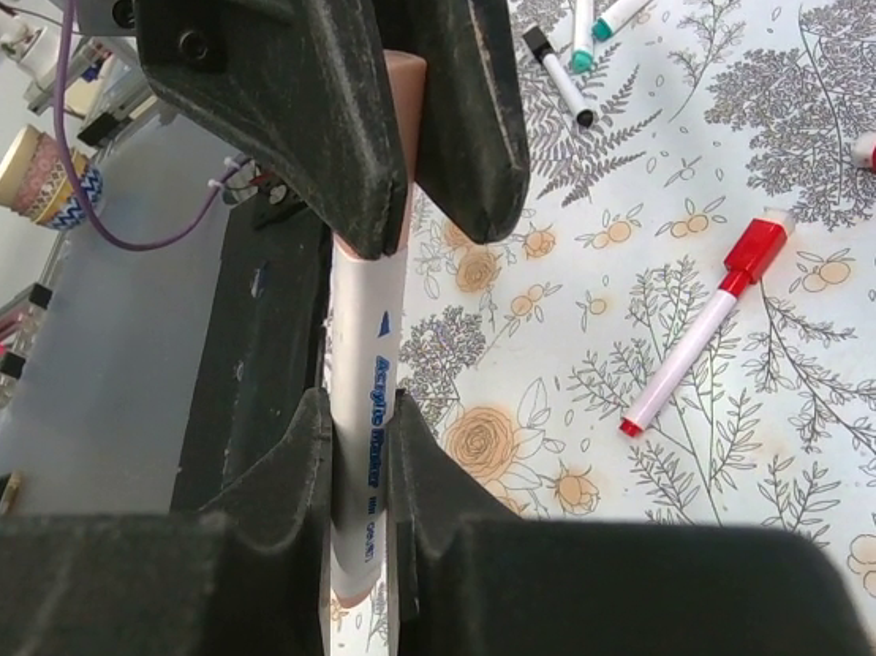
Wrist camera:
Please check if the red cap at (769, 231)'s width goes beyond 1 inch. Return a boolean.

false

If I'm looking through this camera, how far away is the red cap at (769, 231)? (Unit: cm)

25.0

